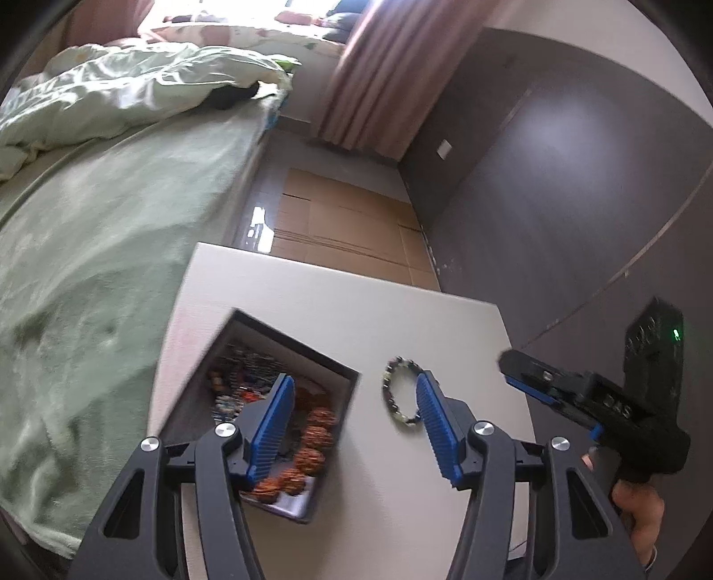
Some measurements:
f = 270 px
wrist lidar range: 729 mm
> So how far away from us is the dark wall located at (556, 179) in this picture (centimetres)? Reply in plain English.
Along the camera's viewing axis, the dark wall located at (556, 179) is 60.4 cm out.
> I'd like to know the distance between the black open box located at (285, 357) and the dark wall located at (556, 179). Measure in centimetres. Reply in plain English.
The real-world distance between the black open box located at (285, 357) and the dark wall located at (556, 179) is approximately 88.8 cm.
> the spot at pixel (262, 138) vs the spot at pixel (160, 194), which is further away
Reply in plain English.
Of the spot at pixel (262, 138) and the spot at pixel (160, 194), the one sitting further away is the spot at pixel (262, 138).
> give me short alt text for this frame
Gripper view of a bedroom table with beaded jewelry.
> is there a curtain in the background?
Yes, by the window.
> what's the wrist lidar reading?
729 mm
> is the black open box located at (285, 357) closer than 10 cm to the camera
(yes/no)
No
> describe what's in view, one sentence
A gripper with blue pads is over a white table holding an open dark box of beaded jewelry and a loose beaded bracelet, with a green-covered bed to the left and a second gripper held by a hand on the right.
